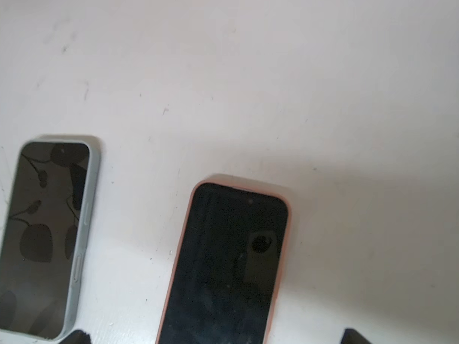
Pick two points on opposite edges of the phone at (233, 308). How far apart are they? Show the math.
True size ~ 7.2 cm
Edge pixels: (168, 294), (270, 317)
Size in pixels = sqrt((270 - 168)**2 + (317 - 294)**2) = 105 px
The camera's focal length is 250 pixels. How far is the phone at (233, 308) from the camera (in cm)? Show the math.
Distance = focal length * true size / size in pixels = 250 * 7.2 / 105 = 17.1 cm
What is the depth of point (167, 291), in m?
0.180
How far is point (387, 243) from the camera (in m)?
0.170
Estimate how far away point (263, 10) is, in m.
0.217
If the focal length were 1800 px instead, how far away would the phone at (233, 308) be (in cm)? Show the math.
Distance = focal length * true size / size in pixels = 1800 * 7.2 / 105 = 123.4 cm
